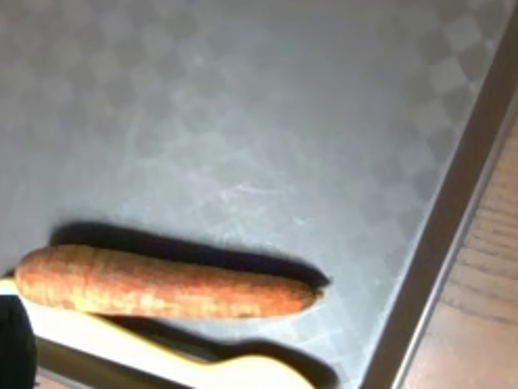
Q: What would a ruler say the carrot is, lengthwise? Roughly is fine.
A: 12 cm
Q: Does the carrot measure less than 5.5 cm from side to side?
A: yes
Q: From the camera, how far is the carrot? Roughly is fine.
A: 28 cm
